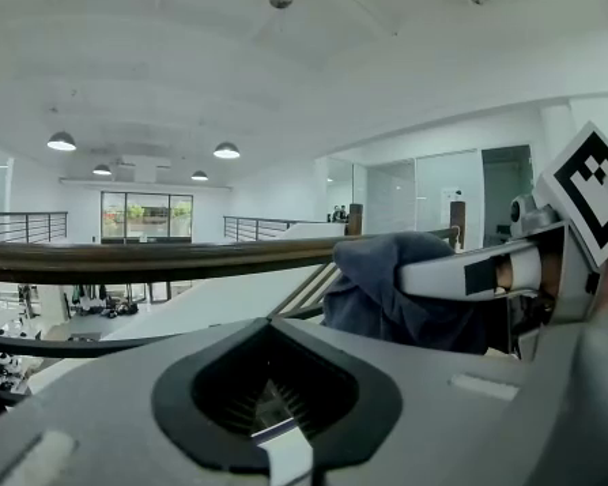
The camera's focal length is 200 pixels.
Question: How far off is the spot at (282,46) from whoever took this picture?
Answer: Its depth is about 7.4 ft.

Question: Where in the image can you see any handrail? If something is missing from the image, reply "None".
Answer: (97,259)

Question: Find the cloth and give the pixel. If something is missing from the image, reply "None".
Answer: (399,286)

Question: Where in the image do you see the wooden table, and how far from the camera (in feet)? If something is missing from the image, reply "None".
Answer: None

